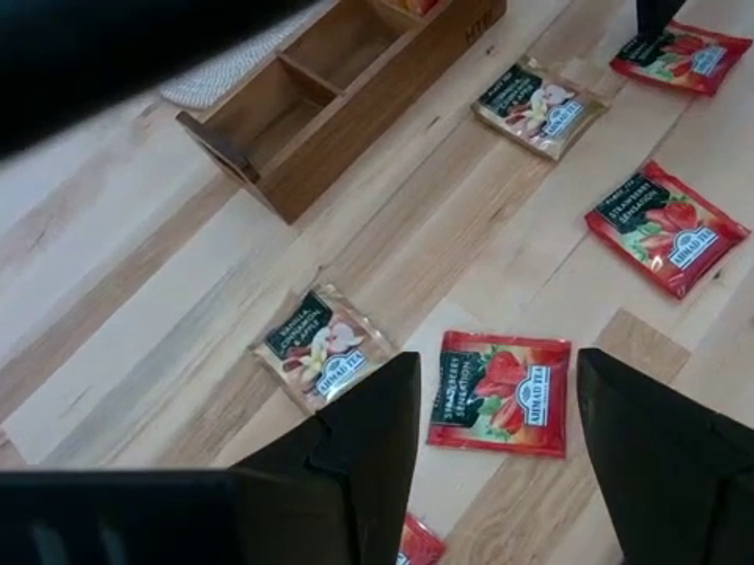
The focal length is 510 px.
Turn the photo upside down with a half-turn. Is the red tea sachet at pixel [498, 391] then to the left or right of the pale sachet at pixel [322, 346]?
Answer: Left
In image pixel coordinates, with x growing rightward, does the red tea sachet at pixel [498, 391] have a larger x value than the pale sachet at pixel [322, 346]?
Answer: Yes
